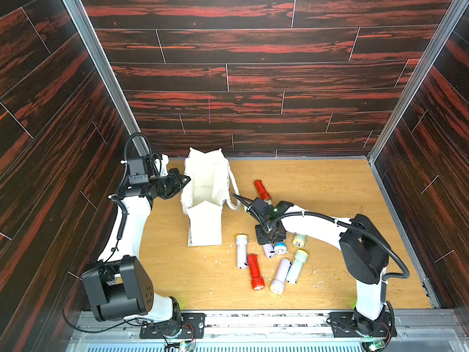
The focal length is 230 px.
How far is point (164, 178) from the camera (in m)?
0.736
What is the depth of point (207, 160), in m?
0.889
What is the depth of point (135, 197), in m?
0.564
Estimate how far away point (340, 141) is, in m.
1.162
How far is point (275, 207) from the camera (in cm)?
67.7
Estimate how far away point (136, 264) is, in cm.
43.1
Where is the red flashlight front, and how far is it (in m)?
(257, 282), 0.809 m
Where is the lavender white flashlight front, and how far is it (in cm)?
(277, 285), 80.5 cm
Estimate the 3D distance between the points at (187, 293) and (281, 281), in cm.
33.0
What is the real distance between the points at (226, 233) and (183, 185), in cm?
32.7
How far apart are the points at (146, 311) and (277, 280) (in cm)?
47.6
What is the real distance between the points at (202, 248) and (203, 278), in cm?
11.7
